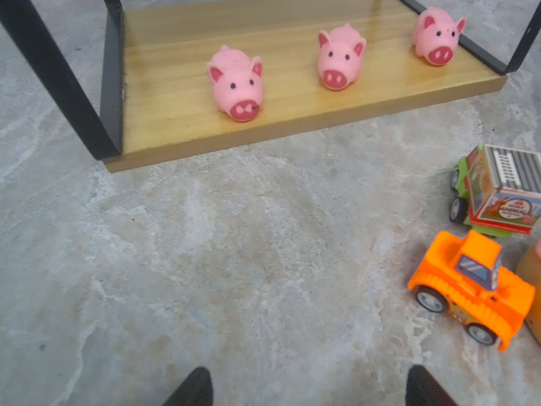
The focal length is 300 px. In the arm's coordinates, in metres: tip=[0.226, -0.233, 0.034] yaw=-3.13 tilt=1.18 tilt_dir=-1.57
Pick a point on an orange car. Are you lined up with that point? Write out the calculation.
Orange car: at (461, 279)
Going straight down, the gripper lands at: (305, 400)
Error right in the image ≈ 0.061 m
Error up in the image ≈ 0.035 m
Image right, in the arm's axes = (cos(yaw), sin(yaw)) = (cos(-3.13), sin(-3.13)) = (-1.000, -0.012)
Image up, in the arm's axes = (-sin(yaw), cos(yaw)) = (0.012, -1.000)
Move = error right × image right + error up × image up = 0.061 × (-1.000, -0.012) + 0.035 × (0.012, -1.000) = (-0.061, -0.036) m
Target = tip + move = (0.226, -0.233) + (-0.061, -0.036) = (0.165, -0.269) m
Length of the move = √((-0.061)² + (-0.036)²) = 0.071 m
Lined up (within 0.02 m)? 0.071 ≥ 0.02, so no
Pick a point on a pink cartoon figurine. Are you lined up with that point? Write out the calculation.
Pink cartoon figurine: at (438, 30)
Going straight down, the gripper lands at: (305, 400)
Error right in the image ≈ 0.100 m
Error up in the image ≈ 0.218 m
Image right, in the arm's axes = (cos(yaw), sin(yaw)) = (cos(-3.13), sin(-3.13)) = (-1.000, -0.012)
Image up, in the arm's axes = (-sin(yaw), cos(yaw)) = (0.012, -1.000)
Move = error right × image right + error up × image up = 0.100 × (-1.000, -0.012) + 0.218 × (0.012, -1.000) = (-0.097, -0.219) m
Target = tip + move = (0.226, -0.233) + (-0.097, -0.219) = (0.129, -0.452) m
Length of the move = √((-0.097)² + (-0.219)²) = 0.240 m
Lined up (within 0.02 m)? 0.240 ≥ 0.02, so no
